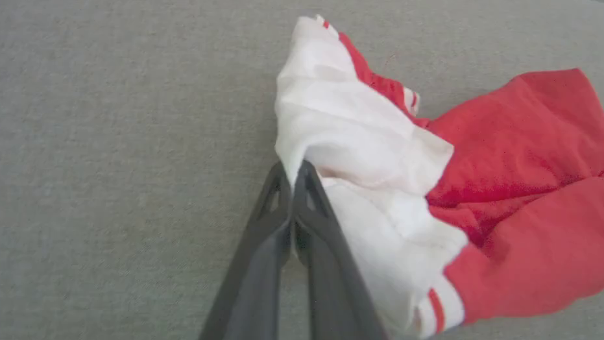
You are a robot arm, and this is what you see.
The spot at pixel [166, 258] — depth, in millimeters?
165 mm, roughly.

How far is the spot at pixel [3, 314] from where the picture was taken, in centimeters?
I'd estimate 14.2 cm.

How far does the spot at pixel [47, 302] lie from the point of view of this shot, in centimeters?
The spot at pixel [47, 302] sits about 14.8 cm away.

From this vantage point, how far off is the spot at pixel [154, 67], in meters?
That's 0.197 m.

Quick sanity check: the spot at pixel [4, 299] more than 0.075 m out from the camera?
yes

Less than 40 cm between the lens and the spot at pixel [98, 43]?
yes

